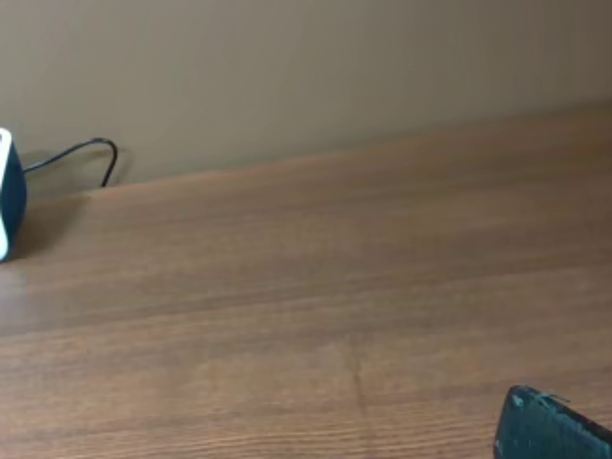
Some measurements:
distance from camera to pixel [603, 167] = 54cm.
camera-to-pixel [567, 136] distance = 60cm.
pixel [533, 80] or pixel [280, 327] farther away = Pixel [533, 80].
